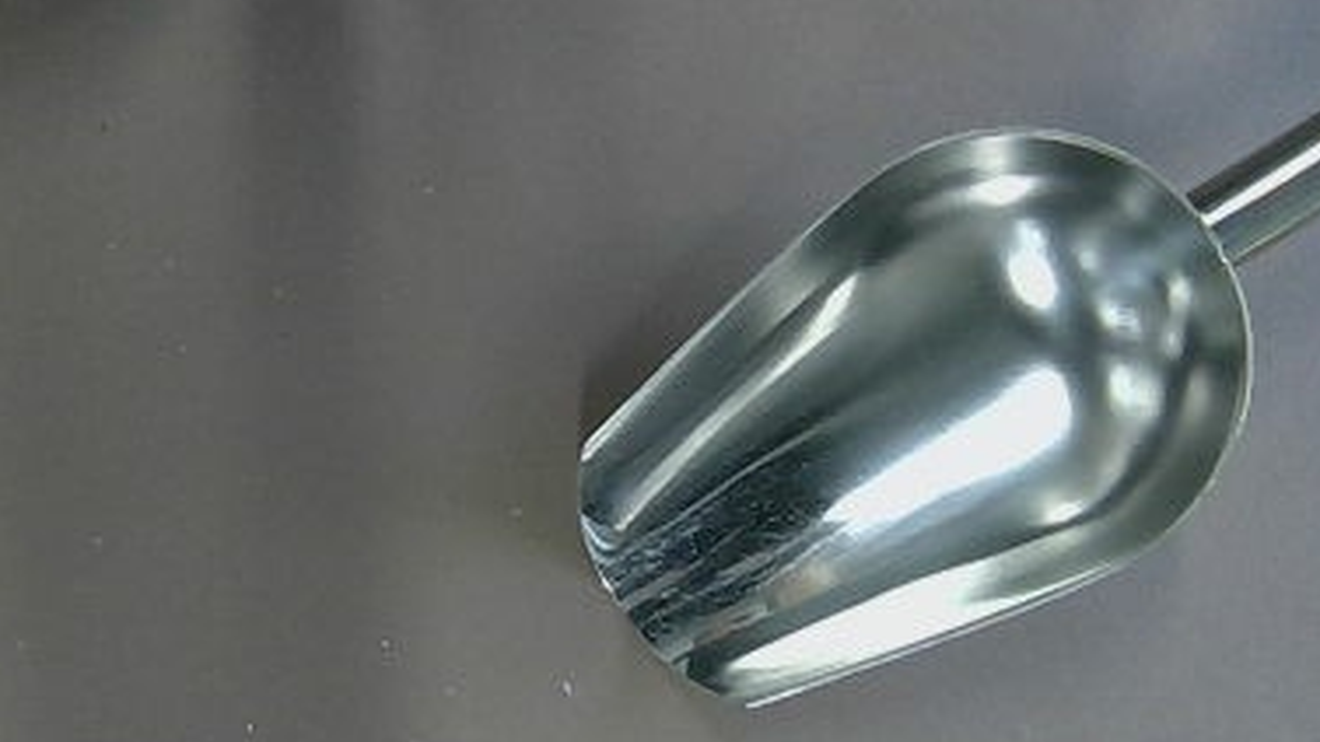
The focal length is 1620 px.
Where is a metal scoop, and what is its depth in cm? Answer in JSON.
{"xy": [971, 397], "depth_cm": 35.0}
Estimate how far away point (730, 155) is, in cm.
37.5
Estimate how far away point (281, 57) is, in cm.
37.7
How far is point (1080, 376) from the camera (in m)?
0.35
